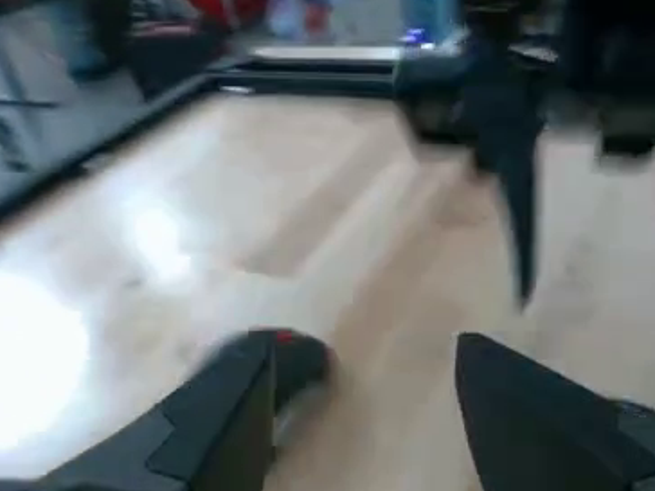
Seen from the camera, the spot at column 493, row 437 lies at a depth of 88 millimeters.
Relative to the camera, the spot at column 222, row 130 sits at a depth of 660 millimeters.
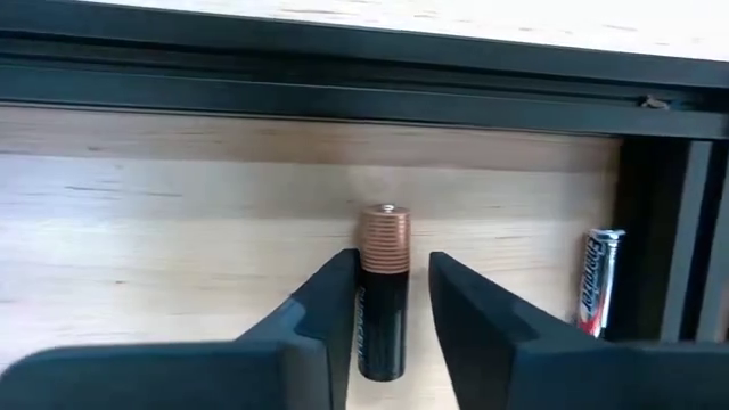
Seen from the camera, the spot at column 504, row 23 lies at a depth of 99 millimeters.
Relative to the camera, the spot at column 601, row 336 sits at a depth of 114 millimeters.
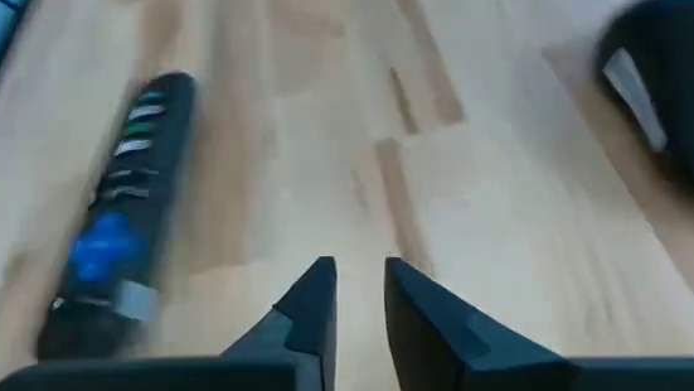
Seen from the camera, the spot at column 208, row 352 lies at a depth of 145 millimeters.
Relative to the camera, the spot at column 117, row 332 sits at a depth of 142 millimeters.
